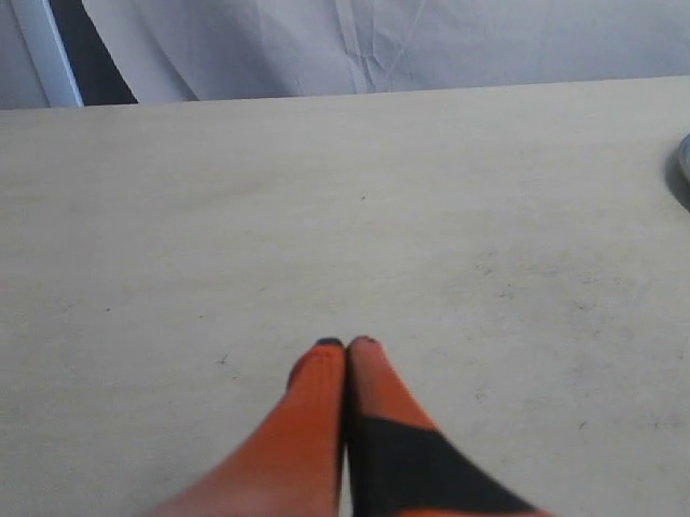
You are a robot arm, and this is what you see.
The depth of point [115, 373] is 303mm.
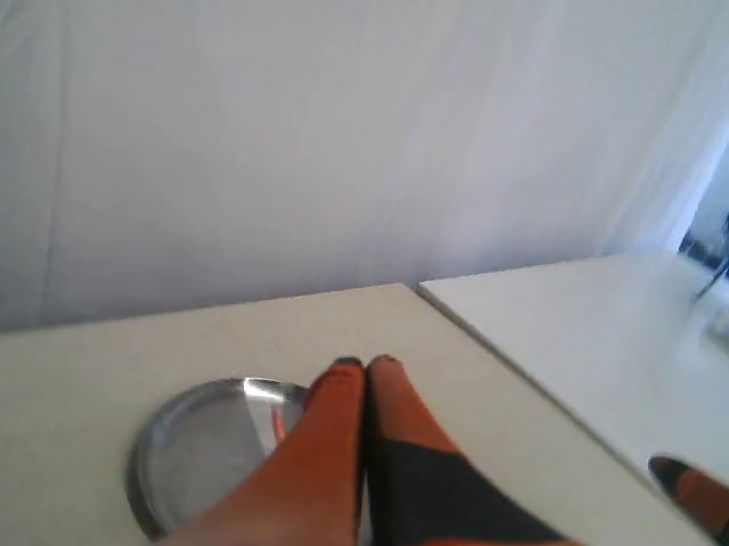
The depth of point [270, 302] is 827mm.
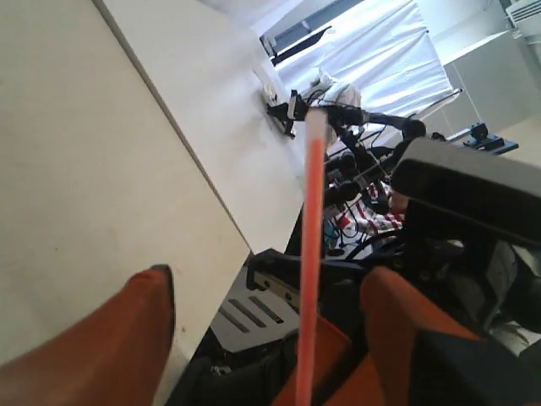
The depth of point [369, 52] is 2979mm.
